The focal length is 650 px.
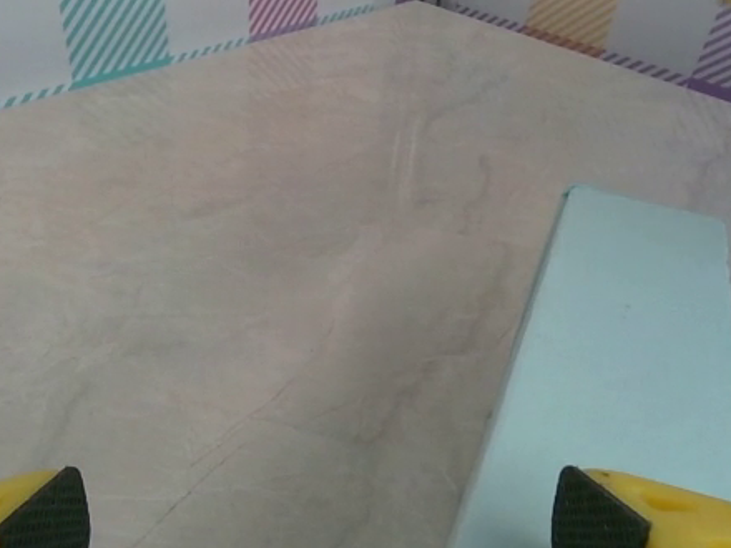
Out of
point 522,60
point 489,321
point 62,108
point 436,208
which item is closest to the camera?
point 489,321

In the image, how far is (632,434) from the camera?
0.394 feet

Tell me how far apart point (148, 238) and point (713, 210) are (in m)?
0.32

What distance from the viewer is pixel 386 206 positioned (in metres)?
0.36

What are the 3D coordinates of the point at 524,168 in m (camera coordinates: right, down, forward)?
(0.099, -0.066, 0.415)

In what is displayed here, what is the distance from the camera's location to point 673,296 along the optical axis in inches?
5.95

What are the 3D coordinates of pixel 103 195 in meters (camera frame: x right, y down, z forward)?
(-0.142, -0.043, 0.344)

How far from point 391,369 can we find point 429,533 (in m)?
0.07

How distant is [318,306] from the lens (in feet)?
0.96

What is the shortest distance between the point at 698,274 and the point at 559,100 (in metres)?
0.38

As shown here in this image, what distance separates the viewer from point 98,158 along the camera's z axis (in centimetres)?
37.4

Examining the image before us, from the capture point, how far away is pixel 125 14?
19.05 inches

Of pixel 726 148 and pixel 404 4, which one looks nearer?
pixel 726 148

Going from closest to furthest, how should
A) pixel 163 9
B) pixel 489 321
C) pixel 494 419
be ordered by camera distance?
pixel 494 419 → pixel 489 321 → pixel 163 9

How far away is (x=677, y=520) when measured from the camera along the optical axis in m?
0.08

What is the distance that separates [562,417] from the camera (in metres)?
0.12

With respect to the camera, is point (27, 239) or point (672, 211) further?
point (27, 239)

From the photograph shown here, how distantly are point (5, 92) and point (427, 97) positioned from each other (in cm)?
30.5

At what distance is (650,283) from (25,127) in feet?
1.26

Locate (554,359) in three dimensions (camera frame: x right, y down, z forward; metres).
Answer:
(0.037, 0.017, 0.133)

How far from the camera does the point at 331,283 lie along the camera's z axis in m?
0.31

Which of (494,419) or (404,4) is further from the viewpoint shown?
(404,4)

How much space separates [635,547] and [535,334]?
0.07 meters
